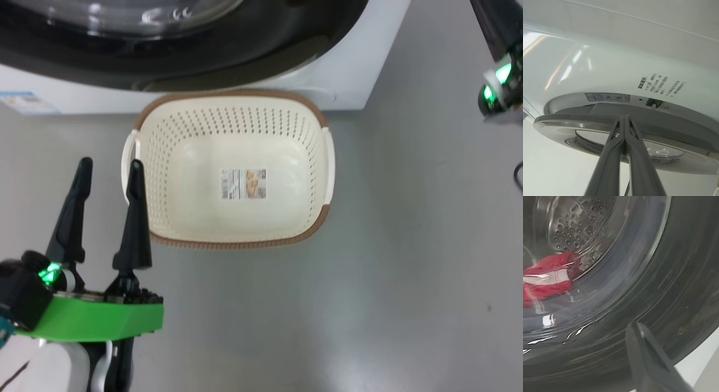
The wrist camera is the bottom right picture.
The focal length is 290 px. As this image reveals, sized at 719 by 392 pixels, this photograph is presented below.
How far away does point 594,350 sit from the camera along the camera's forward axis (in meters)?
0.337

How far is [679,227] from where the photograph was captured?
0.288 metres

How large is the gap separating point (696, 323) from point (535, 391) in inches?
7.84

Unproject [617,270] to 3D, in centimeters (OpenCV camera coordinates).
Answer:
(-0.5, -2.7, 34.7)

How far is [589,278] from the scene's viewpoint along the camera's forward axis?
375 millimetres

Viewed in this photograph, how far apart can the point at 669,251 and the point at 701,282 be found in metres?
0.047

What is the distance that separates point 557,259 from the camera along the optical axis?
384mm

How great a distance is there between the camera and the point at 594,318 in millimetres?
348

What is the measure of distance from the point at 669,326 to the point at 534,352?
158 mm

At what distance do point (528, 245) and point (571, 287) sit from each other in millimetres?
78

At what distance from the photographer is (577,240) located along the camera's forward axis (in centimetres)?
36.9

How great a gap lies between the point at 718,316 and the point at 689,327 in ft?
0.100

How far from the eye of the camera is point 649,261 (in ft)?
1.036

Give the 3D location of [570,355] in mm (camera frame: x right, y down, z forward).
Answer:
(-60, 74, 337)

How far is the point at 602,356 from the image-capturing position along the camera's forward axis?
338 millimetres

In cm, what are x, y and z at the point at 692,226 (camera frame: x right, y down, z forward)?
(6.5, -6.2, 28.8)

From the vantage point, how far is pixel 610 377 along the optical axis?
13.51 inches

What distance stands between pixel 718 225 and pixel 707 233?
0.037 feet
